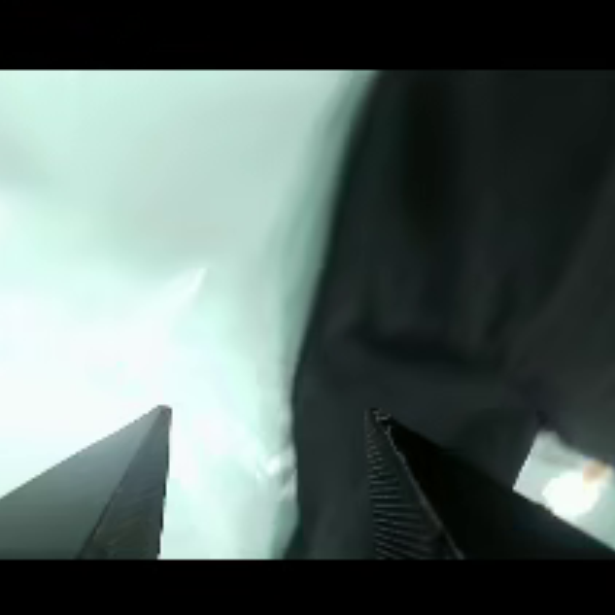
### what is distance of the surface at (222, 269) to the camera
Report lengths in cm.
28.1 centimeters

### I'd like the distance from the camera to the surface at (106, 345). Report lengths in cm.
27.0 centimeters

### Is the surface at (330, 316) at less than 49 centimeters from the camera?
Yep

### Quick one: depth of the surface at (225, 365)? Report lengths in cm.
30.7 centimeters

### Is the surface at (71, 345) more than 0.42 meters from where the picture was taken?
Nope

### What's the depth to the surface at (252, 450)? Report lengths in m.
0.344 meters

